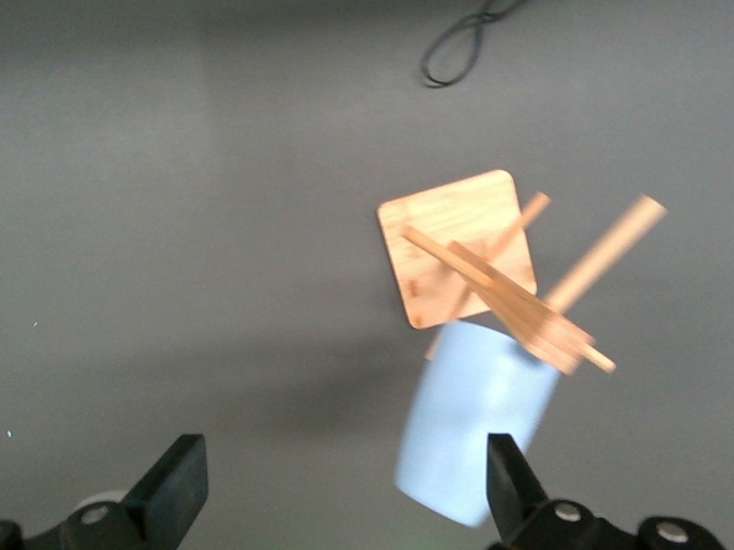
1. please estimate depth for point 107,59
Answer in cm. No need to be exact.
It's about 54 centimeters away.
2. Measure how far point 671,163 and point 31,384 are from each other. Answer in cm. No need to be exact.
84 centimeters
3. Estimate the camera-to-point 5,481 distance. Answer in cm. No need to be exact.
About 64 centimeters from the camera.
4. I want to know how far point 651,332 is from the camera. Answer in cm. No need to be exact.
Maybe 60 centimeters.
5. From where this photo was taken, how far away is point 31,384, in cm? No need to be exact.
It's 61 centimeters away.
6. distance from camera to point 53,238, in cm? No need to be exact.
The camera is 58 centimeters from point 53,238.
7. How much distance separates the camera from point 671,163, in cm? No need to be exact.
The camera is 56 centimeters from point 671,163.
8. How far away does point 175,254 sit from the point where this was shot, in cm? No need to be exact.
About 58 centimeters.
